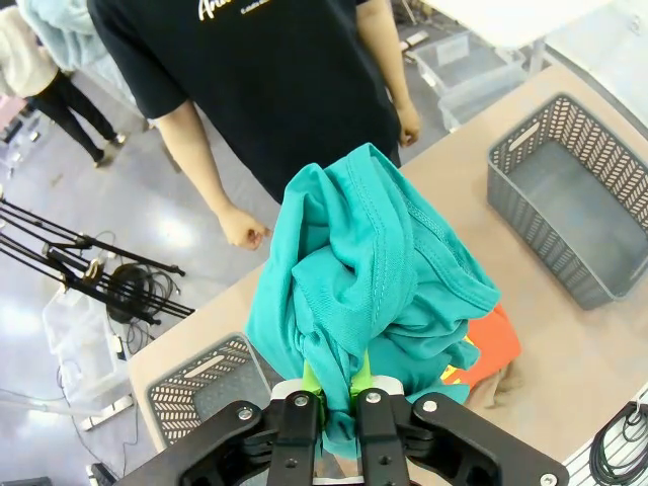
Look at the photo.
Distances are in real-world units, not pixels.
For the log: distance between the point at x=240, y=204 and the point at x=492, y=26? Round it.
roughly 145 cm
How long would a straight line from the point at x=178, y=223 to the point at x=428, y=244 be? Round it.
roughly 201 cm
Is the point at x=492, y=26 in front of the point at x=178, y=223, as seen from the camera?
yes
